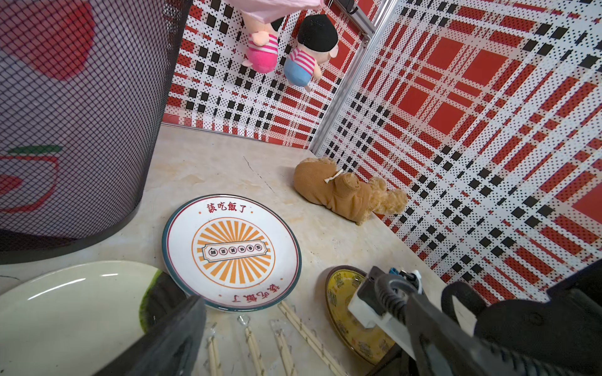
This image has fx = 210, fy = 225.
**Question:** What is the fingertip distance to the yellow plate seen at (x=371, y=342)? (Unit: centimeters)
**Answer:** 28.7

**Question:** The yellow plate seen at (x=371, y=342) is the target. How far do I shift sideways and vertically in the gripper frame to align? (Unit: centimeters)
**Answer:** 9.8 to the right, then 24.3 down

